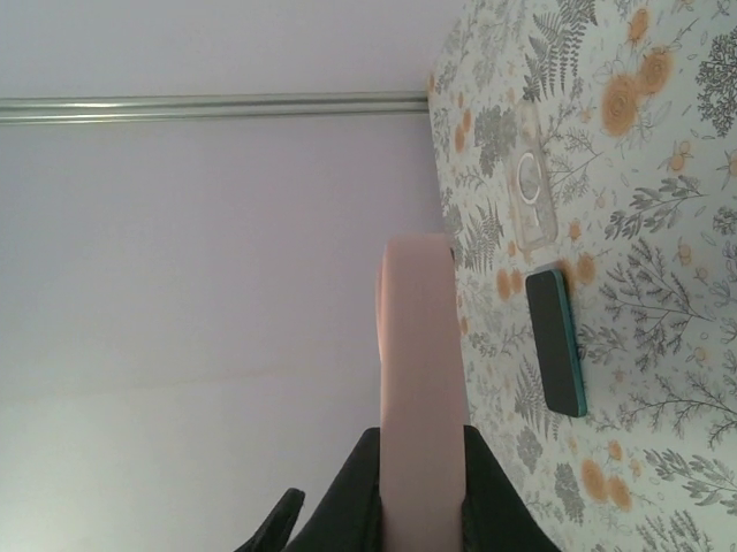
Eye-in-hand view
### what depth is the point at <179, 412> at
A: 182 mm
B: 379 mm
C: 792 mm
C: 792 mm

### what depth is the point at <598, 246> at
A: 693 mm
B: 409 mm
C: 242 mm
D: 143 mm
B: 409 mm

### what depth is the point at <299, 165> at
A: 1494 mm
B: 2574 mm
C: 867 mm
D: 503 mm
C: 867 mm

